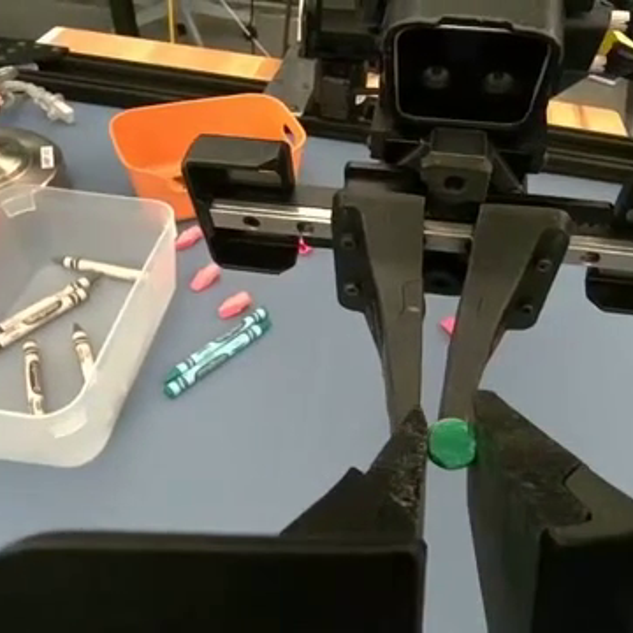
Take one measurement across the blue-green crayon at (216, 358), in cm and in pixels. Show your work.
Actual span ~ 8.8 cm
Edges: (166, 395), (267, 322)
Apparent span = sqrt((267 - 166)**2 + (395 - 322)**2) = 125 px
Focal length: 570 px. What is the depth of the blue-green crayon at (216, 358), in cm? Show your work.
Distance from the camera = focal length * actual span / apparent span = 570 * 8.8 / 125 = 40.1 cm
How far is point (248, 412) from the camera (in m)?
0.370
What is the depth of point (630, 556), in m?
0.044
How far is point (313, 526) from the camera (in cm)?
5.8
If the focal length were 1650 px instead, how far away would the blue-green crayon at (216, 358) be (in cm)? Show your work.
Distance from the camera = focal length * actual span / apparent span = 1650 * 8.8 / 125 = 116.2 cm
